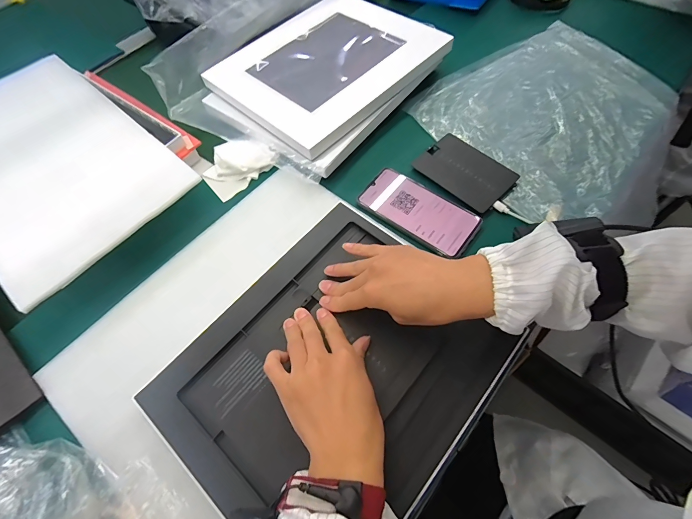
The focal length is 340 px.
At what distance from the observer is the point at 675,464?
77.7 centimetres

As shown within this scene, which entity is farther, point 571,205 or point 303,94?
point 303,94

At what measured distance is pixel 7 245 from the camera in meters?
0.37

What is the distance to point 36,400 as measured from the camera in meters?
0.35

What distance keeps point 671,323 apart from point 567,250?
9.3cm

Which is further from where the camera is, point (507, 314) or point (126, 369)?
point (126, 369)

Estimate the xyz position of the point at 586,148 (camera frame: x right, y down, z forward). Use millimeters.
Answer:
(332, -153, 470)

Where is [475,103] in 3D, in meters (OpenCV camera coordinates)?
(0.201, -0.242, 0.528)

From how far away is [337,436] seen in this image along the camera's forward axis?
9.70 inches

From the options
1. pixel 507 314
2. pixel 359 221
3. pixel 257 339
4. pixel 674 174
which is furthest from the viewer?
pixel 674 174

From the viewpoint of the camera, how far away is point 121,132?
45.3 centimetres

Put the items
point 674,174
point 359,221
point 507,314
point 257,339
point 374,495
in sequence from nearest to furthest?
point 374,495 → point 507,314 → point 257,339 → point 359,221 → point 674,174

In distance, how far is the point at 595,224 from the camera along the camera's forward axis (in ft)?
1.01

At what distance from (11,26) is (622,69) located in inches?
58.50

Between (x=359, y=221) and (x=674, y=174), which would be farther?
(x=674, y=174)

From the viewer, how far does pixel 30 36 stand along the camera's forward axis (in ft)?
3.27

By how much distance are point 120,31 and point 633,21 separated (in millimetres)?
1384

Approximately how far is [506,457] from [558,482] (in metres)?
0.06

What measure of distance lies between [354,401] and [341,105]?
381 millimetres

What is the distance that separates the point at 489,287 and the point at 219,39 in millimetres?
528

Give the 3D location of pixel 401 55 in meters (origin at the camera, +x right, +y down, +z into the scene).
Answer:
(0.083, -0.303, 0.506)

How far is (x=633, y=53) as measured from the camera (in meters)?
0.71

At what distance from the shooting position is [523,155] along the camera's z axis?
46.5cm
